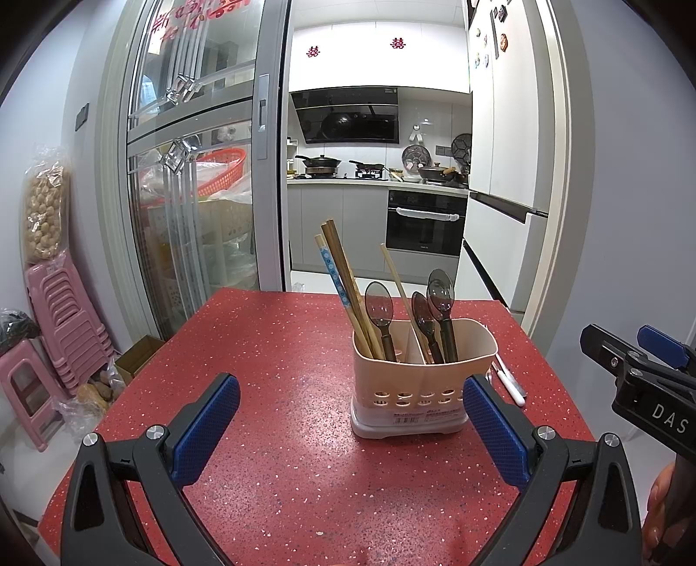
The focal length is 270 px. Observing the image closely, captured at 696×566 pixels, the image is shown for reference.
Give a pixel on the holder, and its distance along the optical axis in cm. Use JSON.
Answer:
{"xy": [417, 387], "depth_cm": 26.2}

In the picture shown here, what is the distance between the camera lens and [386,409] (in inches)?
11.11

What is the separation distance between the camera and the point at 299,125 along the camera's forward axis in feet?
7.136

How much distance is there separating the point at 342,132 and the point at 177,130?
191.8 centimetres

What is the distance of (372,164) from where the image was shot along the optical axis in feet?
7.315

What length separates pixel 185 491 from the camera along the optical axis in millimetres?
203

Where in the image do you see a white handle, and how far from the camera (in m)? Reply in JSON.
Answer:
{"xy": [509, 385], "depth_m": 0.366}

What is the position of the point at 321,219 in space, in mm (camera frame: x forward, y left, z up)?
(2099, 232, 624)

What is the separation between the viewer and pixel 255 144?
21.13 inches

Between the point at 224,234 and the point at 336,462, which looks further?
the point at 224,234

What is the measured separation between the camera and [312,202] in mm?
2055

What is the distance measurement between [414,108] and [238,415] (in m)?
2.510

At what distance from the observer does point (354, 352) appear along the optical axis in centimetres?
26.1

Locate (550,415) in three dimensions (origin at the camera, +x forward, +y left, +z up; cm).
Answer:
(30.5, -31.8, -18.7)

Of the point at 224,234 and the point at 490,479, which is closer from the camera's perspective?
the point at 490,479

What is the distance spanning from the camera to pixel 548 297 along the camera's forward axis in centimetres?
47.1

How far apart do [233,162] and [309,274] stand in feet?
5.418

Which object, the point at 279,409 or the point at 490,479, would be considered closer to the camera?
the point at 490,479

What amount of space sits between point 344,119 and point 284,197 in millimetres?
1972
